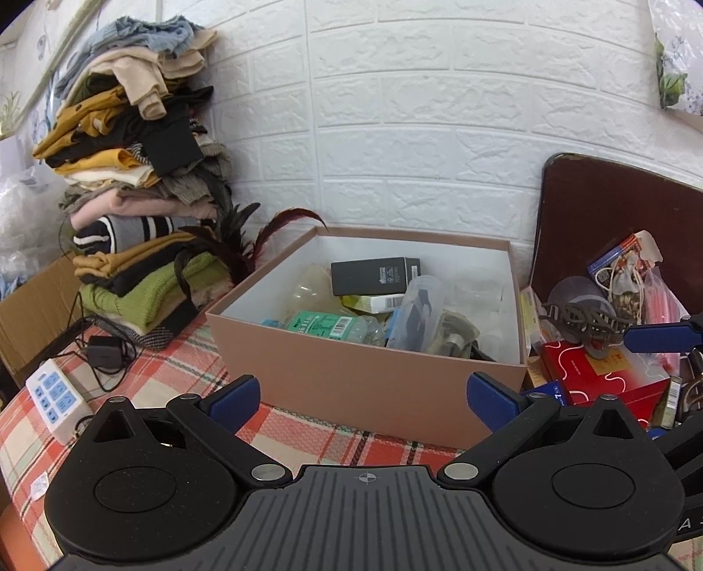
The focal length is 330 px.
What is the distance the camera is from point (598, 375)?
271 millimetres

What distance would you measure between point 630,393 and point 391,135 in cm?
42.5

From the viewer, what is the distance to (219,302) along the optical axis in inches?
12.76

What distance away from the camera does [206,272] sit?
0.475m

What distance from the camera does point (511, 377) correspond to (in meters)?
0.223

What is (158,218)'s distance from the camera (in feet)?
1.400

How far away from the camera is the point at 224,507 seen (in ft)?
0.154

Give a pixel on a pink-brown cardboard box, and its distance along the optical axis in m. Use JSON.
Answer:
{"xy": [352, 374], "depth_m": 0.275}

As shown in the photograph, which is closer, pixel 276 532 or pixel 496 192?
pixel 276 532

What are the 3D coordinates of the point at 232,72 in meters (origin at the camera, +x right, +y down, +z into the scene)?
(-0.215, -0.368, 0.410)

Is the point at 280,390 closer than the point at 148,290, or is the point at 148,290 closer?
the point at 280,390

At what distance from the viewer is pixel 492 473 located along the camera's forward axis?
0.057m

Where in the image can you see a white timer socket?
[53,400]

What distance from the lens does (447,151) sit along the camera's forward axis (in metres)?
0.392

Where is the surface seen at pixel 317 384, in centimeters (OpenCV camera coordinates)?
(-4.4, 8.1, 29.9)

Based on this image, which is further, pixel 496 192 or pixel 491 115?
pixel 496 192

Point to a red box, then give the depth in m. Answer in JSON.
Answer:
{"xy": [602, 374], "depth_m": 0.271}

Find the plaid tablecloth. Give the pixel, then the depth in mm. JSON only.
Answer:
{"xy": [176, 382], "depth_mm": 384}

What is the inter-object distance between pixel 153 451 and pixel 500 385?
11.6cm

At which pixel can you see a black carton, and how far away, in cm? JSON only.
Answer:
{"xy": [374, 275], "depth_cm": 40.9}

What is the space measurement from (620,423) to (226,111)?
60.1 cm

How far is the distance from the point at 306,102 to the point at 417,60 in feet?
0.562

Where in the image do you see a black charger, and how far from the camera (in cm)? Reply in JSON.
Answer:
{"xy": [103, 352], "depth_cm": 41.0}
